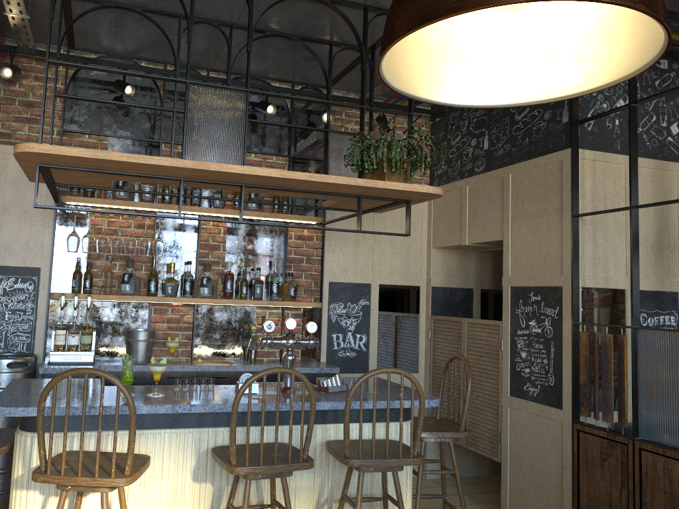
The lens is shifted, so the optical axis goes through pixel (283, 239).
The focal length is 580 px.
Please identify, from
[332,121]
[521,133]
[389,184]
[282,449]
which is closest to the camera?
[282,449]

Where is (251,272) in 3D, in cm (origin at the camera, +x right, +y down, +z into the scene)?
(-26, 27, 475)

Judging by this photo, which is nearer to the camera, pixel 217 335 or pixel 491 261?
pixel 217 335

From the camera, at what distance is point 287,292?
4676 millimetres

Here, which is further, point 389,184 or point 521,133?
point 521,133

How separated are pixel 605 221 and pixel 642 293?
1.80 ft

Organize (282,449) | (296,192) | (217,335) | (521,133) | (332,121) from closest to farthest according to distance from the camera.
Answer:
(282,449) → (296,192) → (521,133) → (217,335) → (332,121)

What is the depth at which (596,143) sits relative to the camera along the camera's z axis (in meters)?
3.80

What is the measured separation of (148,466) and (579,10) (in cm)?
244

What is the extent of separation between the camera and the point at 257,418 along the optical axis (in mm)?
3059

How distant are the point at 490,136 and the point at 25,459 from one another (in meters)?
3.80

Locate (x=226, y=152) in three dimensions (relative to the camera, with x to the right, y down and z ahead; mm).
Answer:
(-325, -488, 3286)

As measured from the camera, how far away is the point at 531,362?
154 inches

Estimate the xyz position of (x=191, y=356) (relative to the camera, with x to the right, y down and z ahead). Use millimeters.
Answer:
(-709, 903, 4516)

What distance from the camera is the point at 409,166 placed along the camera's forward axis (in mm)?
3351

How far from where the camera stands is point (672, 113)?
4022 mm

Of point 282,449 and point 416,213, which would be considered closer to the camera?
point 282,449

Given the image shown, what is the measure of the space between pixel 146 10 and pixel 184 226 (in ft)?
5.30

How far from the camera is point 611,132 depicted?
3838 millimetres

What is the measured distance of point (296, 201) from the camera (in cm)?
492

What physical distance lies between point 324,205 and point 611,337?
1908 mm

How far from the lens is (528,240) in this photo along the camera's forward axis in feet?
13.2

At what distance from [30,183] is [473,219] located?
134 inches
